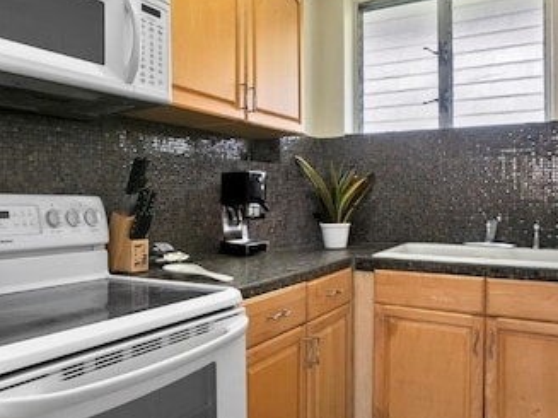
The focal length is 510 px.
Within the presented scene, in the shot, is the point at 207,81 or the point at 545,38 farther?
the point at 545,38

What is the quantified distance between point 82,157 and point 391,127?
6.15 ft

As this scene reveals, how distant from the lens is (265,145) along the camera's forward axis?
2.61 m

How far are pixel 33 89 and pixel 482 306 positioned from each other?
176 centimetres

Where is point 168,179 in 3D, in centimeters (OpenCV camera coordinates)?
(-46, -12, 207)

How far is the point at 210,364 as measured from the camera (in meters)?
1.24

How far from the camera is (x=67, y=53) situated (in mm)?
1277

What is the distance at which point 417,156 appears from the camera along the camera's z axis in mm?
2814

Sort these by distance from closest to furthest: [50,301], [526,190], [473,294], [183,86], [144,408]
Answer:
1. [144,408]
2. [50,301]
3. [183,86]
4. [473,294]
5. [526,190]

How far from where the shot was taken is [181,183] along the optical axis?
214 cm

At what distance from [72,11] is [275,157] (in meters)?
1.48

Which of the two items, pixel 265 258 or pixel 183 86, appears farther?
pixel 265 258

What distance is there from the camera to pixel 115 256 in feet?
5.66

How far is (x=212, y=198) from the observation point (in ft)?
7.51

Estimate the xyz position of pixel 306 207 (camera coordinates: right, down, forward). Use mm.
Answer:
(153, -15, 2886)

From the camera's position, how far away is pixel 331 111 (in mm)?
3042

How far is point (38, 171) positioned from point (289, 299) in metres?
0.92

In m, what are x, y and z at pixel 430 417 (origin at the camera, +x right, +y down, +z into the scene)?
(0.62, 0.85, 2.14)

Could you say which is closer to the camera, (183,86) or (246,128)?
(183,86)

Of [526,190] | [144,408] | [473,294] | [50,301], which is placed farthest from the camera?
[526,190]

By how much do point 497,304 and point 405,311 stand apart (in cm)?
36

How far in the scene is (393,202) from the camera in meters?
2.87

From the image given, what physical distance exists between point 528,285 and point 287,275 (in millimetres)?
943
